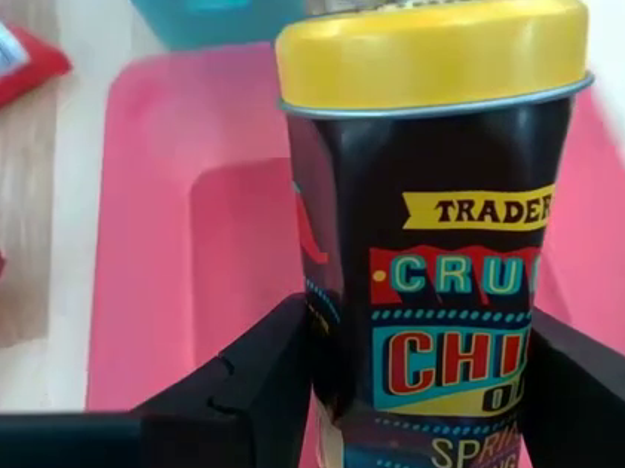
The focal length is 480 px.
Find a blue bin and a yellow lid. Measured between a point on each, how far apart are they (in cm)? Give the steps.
Blue bin: at (208, 6), depth ≈ 24.8 cm
Yellow lid: at (426, 51), depth ≈ 5.9 cm
Offset across the image ≈ 13.1 cm
Depth offset = 24.8 - 5.9 = 18.9 cm
Total distance = sqrt(offset across the image^2 + depth offset^2) = sqrt(13.1^2 + 18.9^2) = 23.0 cm
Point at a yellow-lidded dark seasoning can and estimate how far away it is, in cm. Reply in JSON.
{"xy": [432, 80], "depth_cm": 6.0}
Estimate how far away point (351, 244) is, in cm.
7.2
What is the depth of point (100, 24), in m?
0.30
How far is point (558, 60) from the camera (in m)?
0.06
